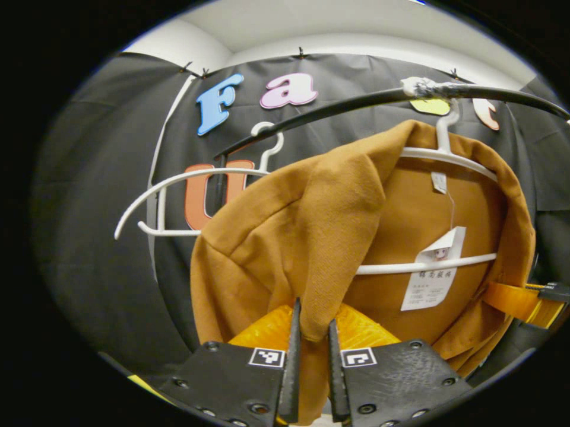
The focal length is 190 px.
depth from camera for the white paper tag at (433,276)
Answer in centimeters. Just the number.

11.6

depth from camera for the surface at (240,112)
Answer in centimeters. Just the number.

59.9

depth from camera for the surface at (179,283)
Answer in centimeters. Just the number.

64.9

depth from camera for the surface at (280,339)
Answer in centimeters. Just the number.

7.6

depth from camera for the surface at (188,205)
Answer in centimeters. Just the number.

62.8

